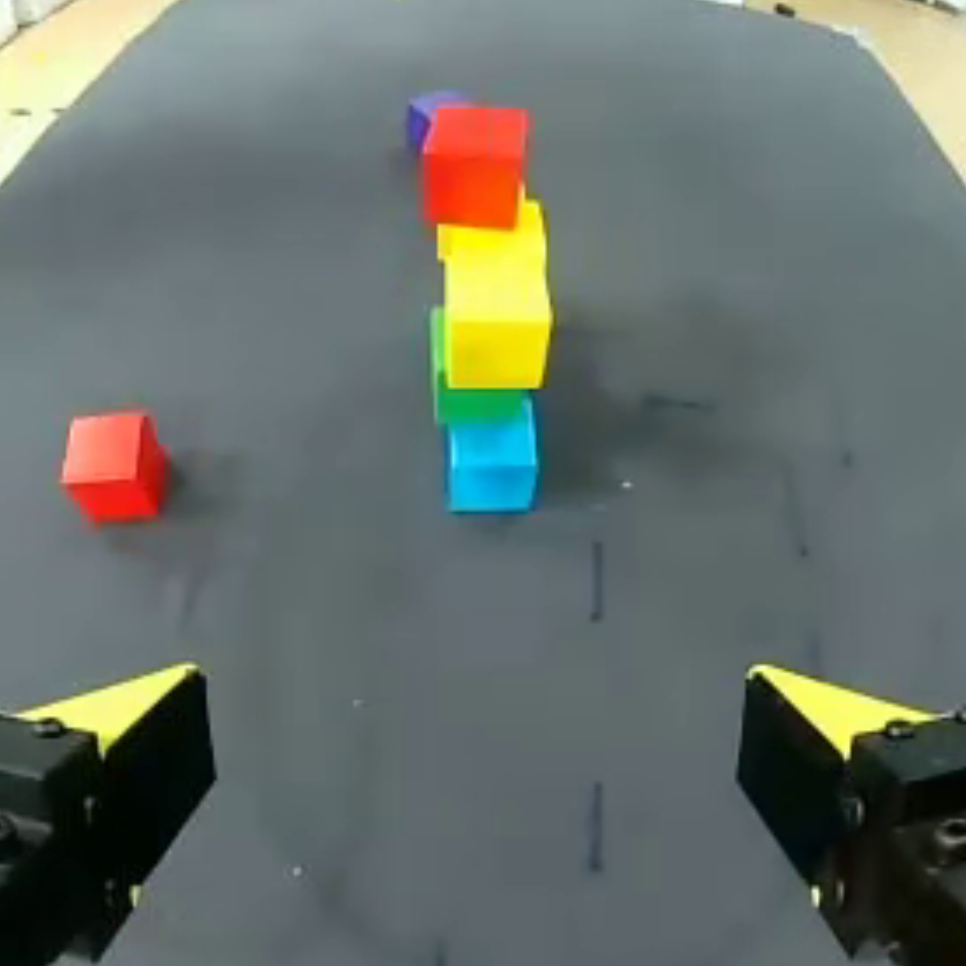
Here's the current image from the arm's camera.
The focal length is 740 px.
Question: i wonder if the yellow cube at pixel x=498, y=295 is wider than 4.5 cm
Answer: nope

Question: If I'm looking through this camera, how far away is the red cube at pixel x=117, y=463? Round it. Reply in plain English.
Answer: 24 cm from the camera.

